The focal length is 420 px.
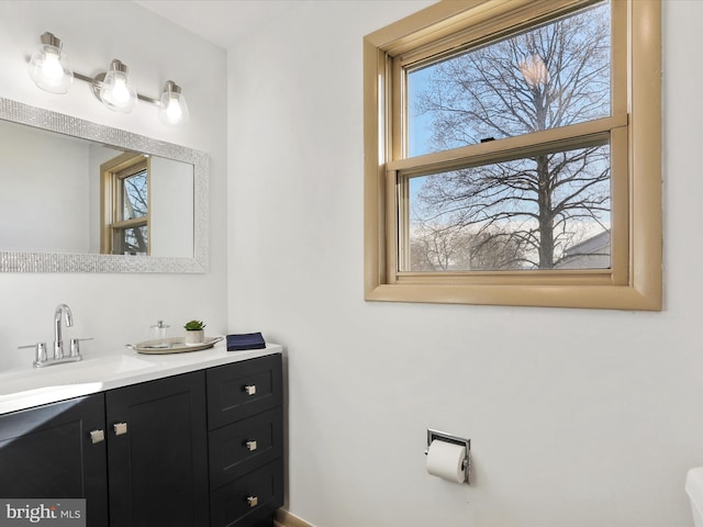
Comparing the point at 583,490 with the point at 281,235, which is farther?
the point at 281,235

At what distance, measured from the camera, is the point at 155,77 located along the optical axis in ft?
6.42

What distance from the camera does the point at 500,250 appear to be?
1.46 m

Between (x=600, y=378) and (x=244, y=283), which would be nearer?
(x=600, y=378)

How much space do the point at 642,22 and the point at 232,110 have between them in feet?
5.87

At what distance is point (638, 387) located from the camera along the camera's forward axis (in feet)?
3.74

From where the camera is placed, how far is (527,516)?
1.31 m

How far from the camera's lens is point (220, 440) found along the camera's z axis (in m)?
1.65

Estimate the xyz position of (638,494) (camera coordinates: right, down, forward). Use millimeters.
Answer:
(779, 627, 1142)

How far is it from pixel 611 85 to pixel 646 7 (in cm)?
21

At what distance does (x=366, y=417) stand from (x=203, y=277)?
3.50ft

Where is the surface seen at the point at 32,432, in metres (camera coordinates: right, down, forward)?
(-0.88, 0.47, 1.17)

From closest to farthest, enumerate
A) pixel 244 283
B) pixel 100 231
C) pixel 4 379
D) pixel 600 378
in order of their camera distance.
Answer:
pixel 600 378 < pixel 4 379 < pixel 100 231 < pixel 244 283

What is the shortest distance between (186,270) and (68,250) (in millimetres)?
499

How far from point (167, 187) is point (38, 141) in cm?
51

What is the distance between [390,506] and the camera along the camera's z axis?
1.62 meters

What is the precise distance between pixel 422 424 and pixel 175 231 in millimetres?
1393

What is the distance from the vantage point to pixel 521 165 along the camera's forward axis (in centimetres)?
142

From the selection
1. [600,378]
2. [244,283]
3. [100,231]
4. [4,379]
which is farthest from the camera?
[244,283]

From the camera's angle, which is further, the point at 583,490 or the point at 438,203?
the point at 438,203

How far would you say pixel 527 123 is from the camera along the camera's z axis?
1417mm

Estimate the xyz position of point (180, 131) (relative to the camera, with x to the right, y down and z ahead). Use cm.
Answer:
(-82, -64, 203)

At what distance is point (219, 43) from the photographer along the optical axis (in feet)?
7.21
